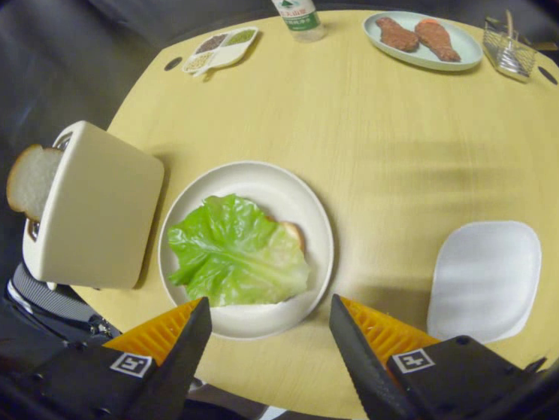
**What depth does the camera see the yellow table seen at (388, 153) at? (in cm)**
25.1 cm

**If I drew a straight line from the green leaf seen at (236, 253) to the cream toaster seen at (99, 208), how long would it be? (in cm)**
17.9 cm

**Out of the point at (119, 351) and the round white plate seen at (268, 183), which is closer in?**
the point at (119, 351)

